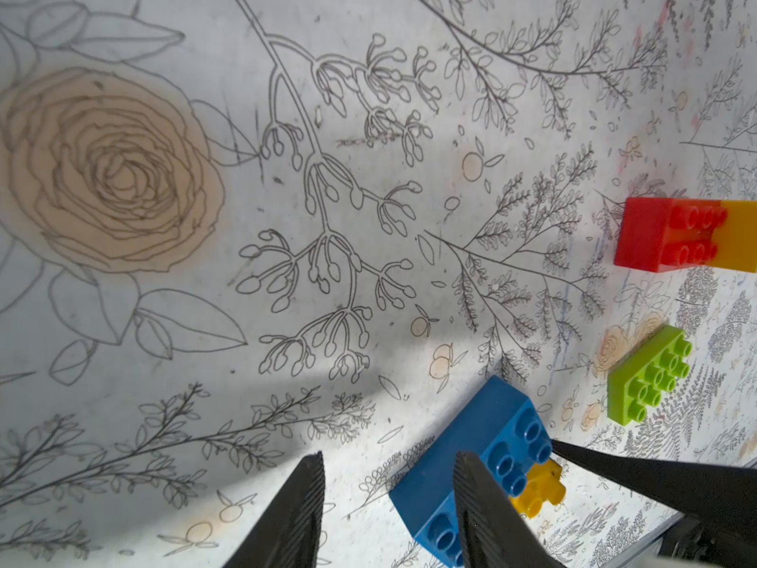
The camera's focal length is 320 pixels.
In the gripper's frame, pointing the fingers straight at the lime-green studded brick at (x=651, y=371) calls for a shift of 154 millimetres to the right and 37 millimetres down.
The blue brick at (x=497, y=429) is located 50 millimetres from the end effector's fingertips.
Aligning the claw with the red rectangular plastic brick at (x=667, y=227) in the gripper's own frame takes 126 millimetres to the right and 45 millimetres up.
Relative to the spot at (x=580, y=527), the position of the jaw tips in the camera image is higher.
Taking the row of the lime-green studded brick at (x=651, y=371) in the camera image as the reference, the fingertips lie below it.
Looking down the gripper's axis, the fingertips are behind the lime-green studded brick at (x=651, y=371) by 82 millimetres.
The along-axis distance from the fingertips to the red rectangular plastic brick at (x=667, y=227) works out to 75 millimetres.
